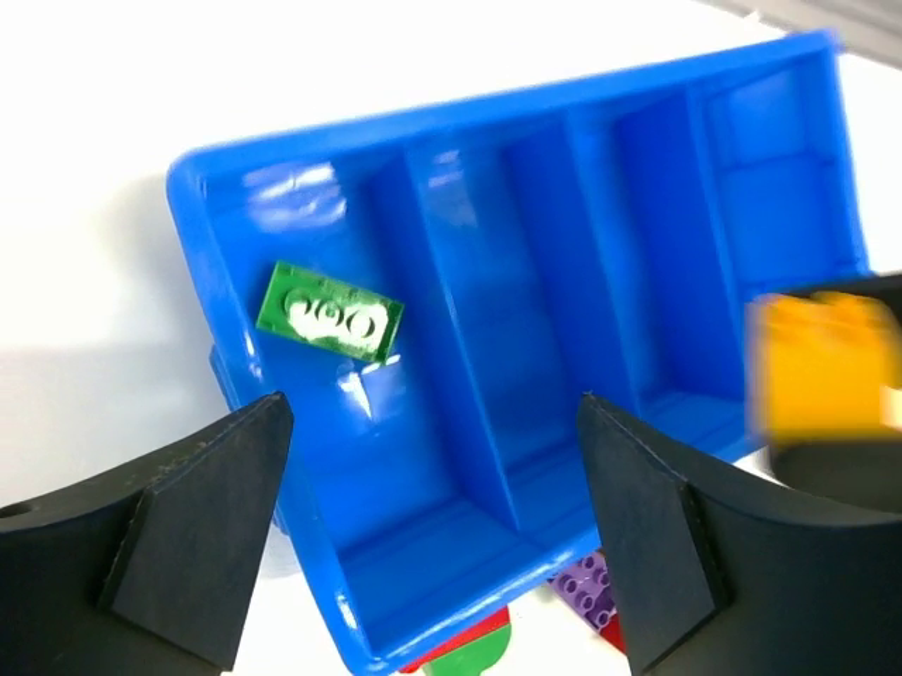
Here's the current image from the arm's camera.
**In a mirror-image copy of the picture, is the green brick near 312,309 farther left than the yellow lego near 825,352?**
no

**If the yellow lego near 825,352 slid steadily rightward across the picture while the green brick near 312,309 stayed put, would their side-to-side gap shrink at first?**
no

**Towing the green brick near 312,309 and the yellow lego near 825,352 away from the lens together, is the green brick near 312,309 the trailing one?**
no

